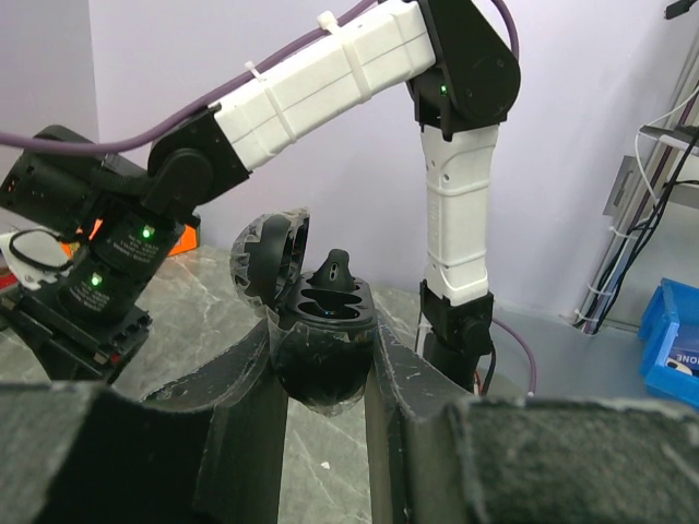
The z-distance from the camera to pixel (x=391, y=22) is 32.1 cm.
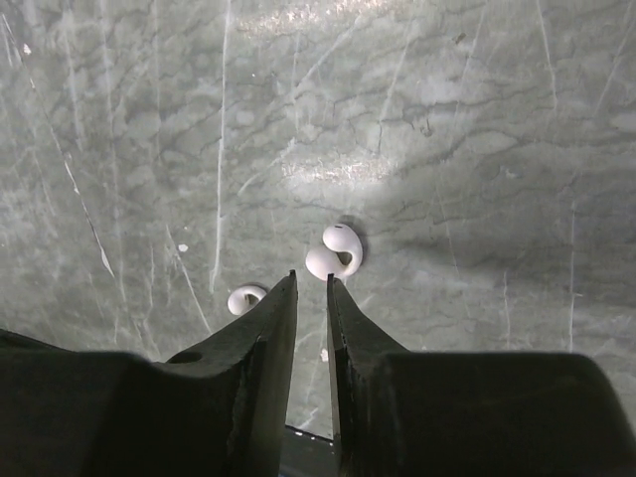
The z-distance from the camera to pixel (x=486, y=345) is 17.1 cm.
